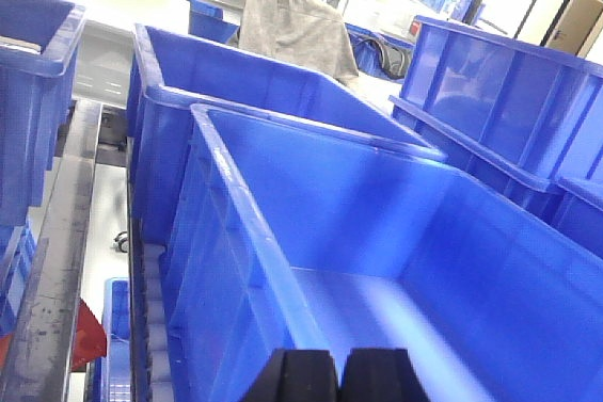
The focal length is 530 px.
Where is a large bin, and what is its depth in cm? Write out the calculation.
Pixel: (558, 114)
Opposite edges: (531, 175), (565, 53)
Size in the image = sqrt((565 - 531)^2 + (175 - 53)^2) = 127 px
Actual size ≈ 16.8 cm
Distance from the camera = focal length * actual size / size in the image = 530 * 16.8 / 127 = 70.1 cm
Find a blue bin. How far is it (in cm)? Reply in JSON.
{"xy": [36, 82], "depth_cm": 46.6}
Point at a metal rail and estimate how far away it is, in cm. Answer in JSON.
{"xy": [34, 379], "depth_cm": 35.7}
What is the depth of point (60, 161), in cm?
68.2
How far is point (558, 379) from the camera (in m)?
0.478
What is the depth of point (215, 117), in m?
0.504
